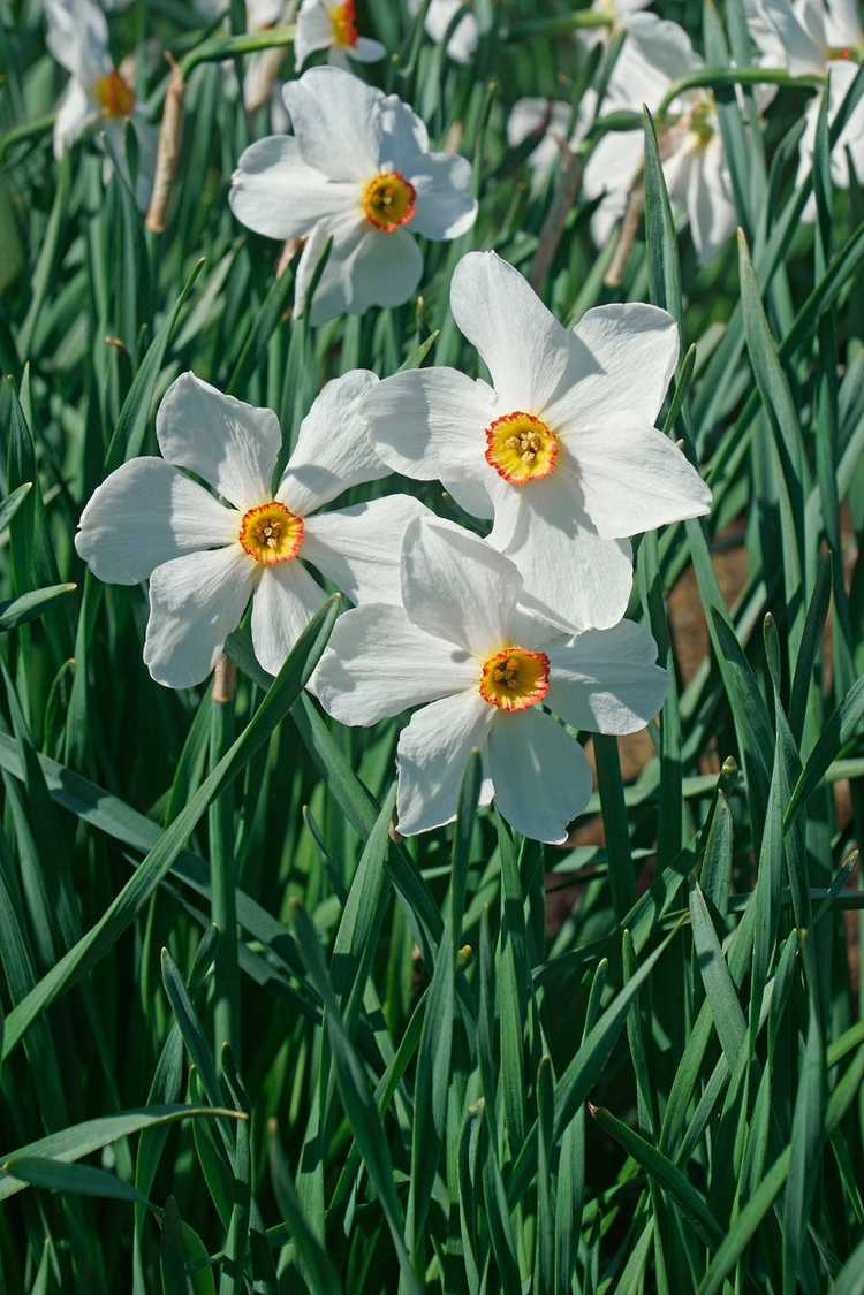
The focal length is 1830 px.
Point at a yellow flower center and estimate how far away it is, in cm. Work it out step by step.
Location: (521, 448)
Edge pixels: (490, 424), (551, 472)
Size in pixels = sqrt((551 - 490)^2 + (472 - 424)^2) = 78 px
Physical size ≈ 1.3 cm
Distance from the camera = focal length * physical size / size in pixels = 1830 * 1.3 / 78 = 30.5 cm
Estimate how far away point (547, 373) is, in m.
0.318
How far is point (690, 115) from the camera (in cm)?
48.2
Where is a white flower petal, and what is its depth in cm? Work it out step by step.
Location: (386, 665)
Edge pixels: (315, 671), (476, 661)
Size in pixels = sqrt((476 - 315)^2 + (671 - 661)^2) = 161 px
Physical size ≈ 2.8 cm
Distance from the camera = focal length * physical size / size in pixels = 1830 * 2.8 / 161 = 31.8 cm
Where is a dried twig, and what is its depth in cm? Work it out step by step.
Location: (167, 151)
Edge pixels: (156, 234), (169, 54)
Size in pixels = sqrt((169 - 156)^2 + (234 - 54)^2) = 180 px
Physical size ≈ 4.2 cm
Distance from the camera = focal length * physical size / size in pixels = 1830 * 4.2 / 180 = 42.7 cm
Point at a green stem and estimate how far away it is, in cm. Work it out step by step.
Location: (222, 873)
Edge pixels: (222, 655), (235, 1059)
Size in pixels = sqrt((235 - 222)^2 + (1059 - 655)^2) = 404 px
Physical size ≈ 7.5 cm
Distance from the camera = focal length * physical size / size in pixels = 1830 * 7.5 / 404 = 34.0 cm
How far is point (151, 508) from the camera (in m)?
0.322
